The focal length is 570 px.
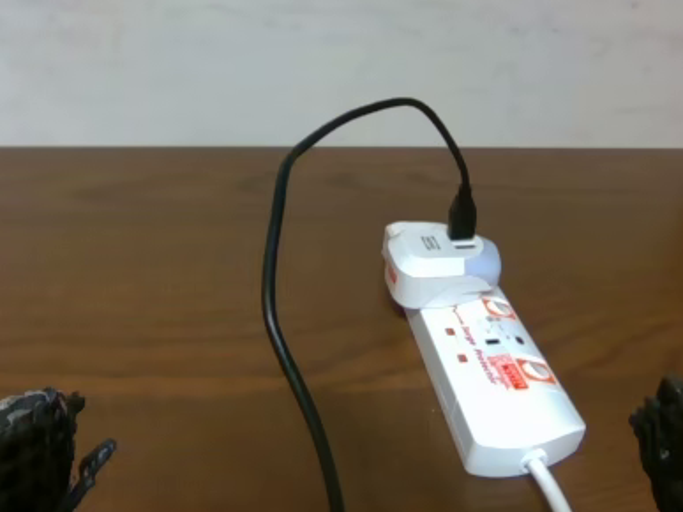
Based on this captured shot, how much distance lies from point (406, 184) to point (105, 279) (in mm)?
287

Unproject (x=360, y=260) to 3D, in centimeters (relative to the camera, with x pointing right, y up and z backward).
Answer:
(1.5, -0.3, -43.7)

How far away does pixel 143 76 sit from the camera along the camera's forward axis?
1.825 feet

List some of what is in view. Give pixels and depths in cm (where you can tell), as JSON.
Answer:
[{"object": "socket", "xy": [493, 369], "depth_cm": 30.8}, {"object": "cable", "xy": [270, 320]}]

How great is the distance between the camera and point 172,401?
1.027ft

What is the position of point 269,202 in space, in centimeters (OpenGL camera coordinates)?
(-6.4, 4.8, -50.7)

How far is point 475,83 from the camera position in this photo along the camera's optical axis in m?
0.606

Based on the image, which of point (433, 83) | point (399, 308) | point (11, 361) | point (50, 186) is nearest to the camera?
point (11, 361)

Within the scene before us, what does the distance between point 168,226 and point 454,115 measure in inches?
13.15

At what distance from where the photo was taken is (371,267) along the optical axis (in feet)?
1.413

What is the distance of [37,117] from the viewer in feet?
1.850

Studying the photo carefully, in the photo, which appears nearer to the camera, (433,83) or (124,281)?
(124,281)

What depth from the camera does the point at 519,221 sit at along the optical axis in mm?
504

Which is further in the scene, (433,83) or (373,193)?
(433,83)

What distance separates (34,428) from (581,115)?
66.8 cm

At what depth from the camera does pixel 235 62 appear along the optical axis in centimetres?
56.1

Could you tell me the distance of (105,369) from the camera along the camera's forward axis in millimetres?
329

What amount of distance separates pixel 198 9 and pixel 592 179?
0.429 m
